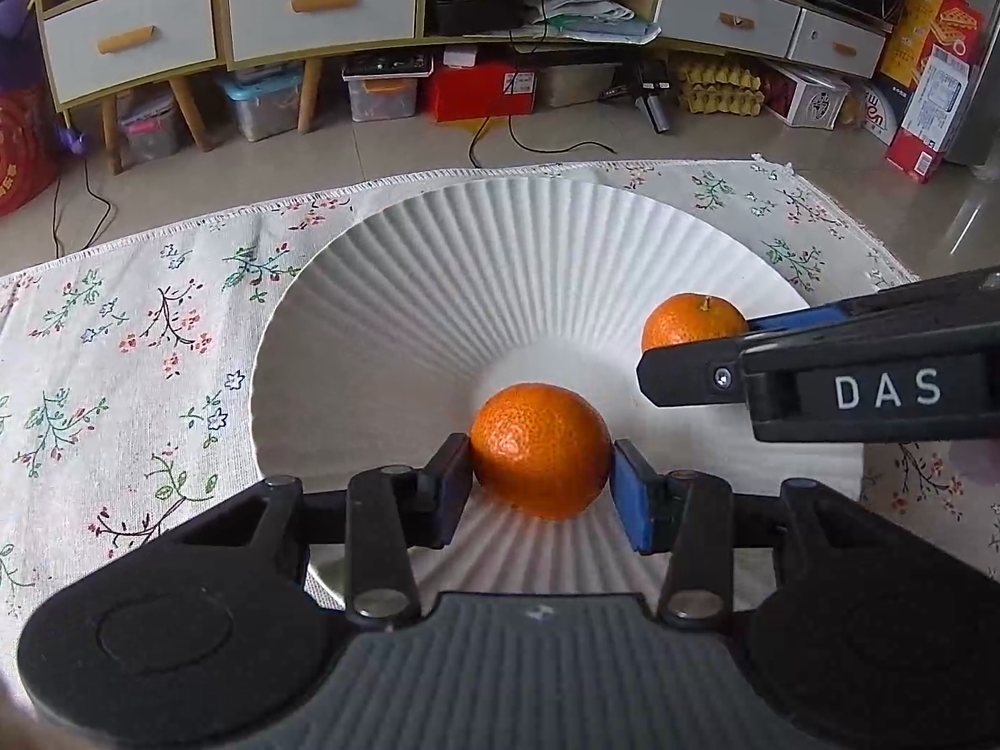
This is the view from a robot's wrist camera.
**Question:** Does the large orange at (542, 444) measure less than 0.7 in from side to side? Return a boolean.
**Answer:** False

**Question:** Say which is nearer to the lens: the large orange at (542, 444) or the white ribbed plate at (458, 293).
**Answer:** large orange

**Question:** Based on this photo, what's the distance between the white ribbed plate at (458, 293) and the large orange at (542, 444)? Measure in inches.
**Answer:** 3.8

